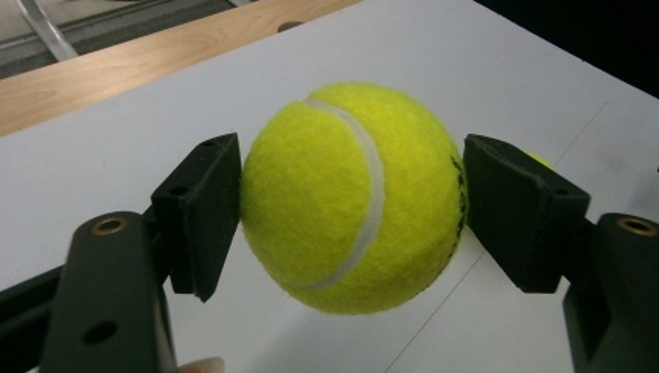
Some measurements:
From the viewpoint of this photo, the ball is 8.2 cm away.
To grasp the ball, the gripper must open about 6.3 cm.
